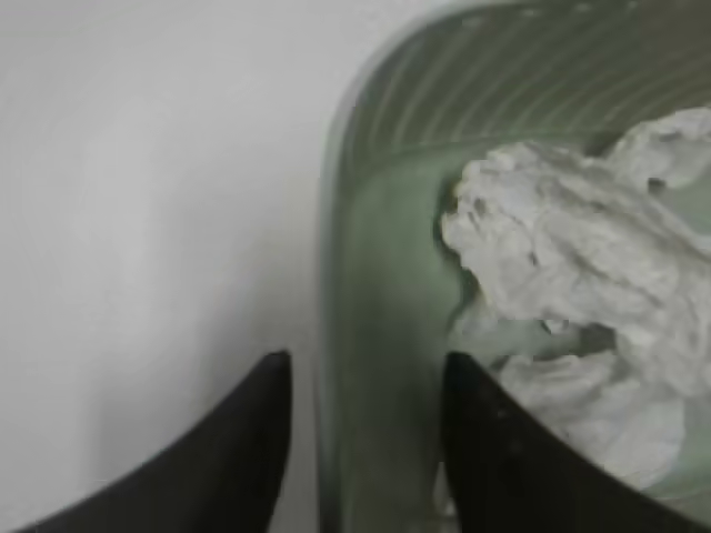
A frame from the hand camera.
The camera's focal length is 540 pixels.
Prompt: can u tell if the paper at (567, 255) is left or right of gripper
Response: My answer: right.

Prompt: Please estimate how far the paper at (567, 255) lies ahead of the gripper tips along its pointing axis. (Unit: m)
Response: Close to 0.040 m.

